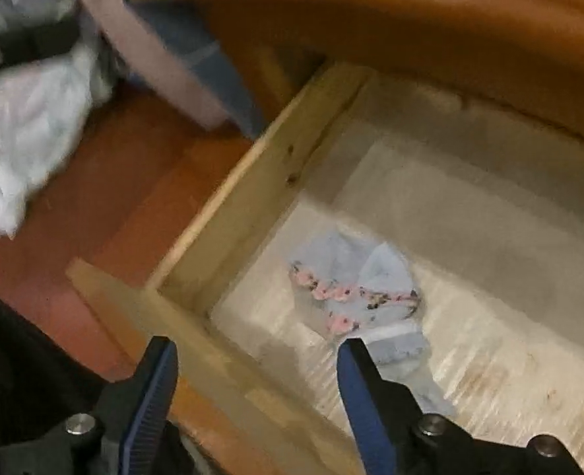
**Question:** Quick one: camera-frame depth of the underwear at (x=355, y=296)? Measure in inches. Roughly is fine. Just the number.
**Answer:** 10

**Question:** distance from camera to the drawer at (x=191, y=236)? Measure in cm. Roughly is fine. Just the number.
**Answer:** 28

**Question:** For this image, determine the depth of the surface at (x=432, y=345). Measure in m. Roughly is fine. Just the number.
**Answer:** 0.26

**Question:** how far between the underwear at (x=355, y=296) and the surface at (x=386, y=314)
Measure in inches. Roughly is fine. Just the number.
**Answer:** 1

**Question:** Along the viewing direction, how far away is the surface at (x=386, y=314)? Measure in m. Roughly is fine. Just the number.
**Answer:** 0.25

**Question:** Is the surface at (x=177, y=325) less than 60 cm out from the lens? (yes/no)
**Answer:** Yes

